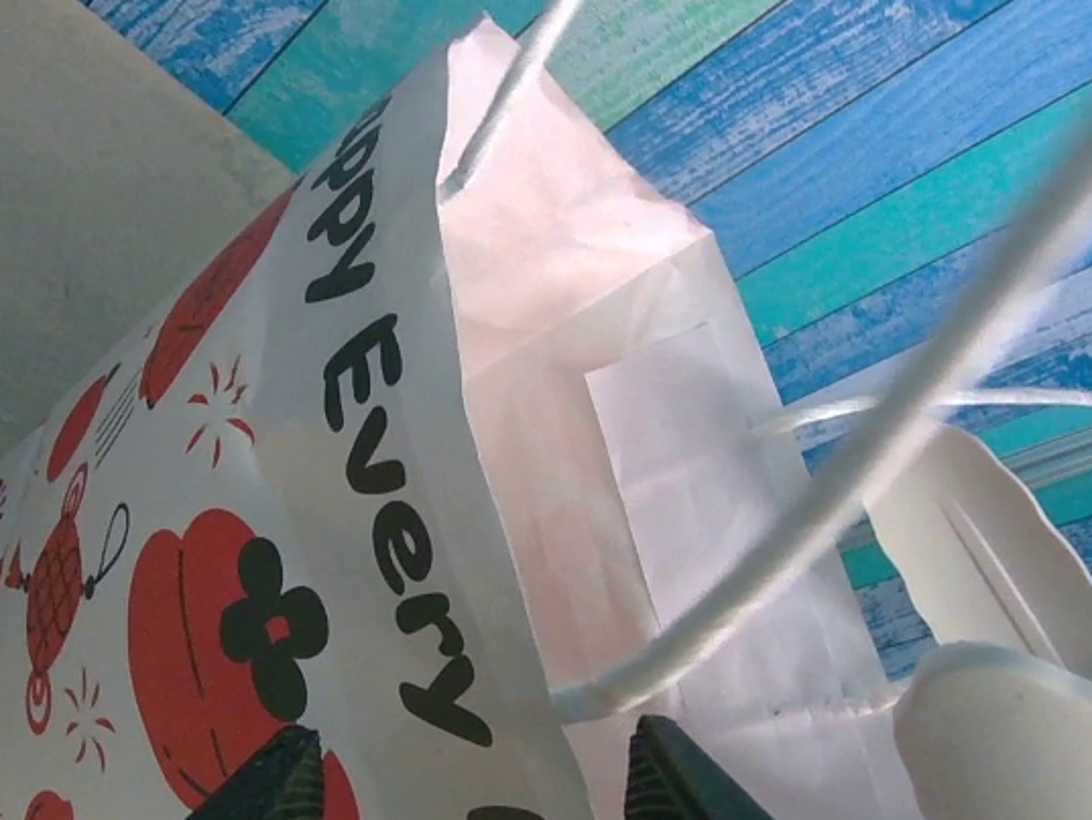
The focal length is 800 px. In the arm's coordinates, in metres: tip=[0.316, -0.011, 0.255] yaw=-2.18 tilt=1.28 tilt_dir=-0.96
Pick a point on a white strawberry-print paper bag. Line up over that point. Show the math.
White strawberry-print paper bag: pixel (253, 534)
Spot straight below the gripper: (476, 760)
Gap right in the picture ≈ -0.014 m
Gap up in the picture ≈ 0.044 m
Picture right, in the arm's axes = (cos(yaw), sin(yaw)) = (cos(-2.18), sin(-2.18)) = (-0.572, -0.820)
Picture up, in the arm's axes = (-sin(yaw), cos(yaw)) = (0.820, -0.572)
Move = gap right · picture right + gap up · picture up = -0.014 · (-0.572, -0.820) + 0.044 · (0.820, -0.572) = (0.044, -0.014) m
Target = tip + move = (0.316, -0.011) + (0.044, -0.014) = (0.360, -0.025) m
Length of the move = √(0.044² + (-0.014)²) = 0.046 m
Already lined up (within 0.02 m)? 0.046 ≥ 0.02, so no
